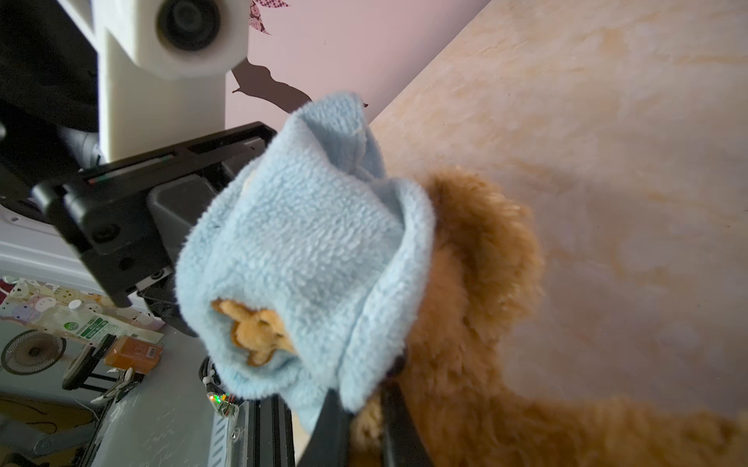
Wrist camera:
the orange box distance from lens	0.532 m.
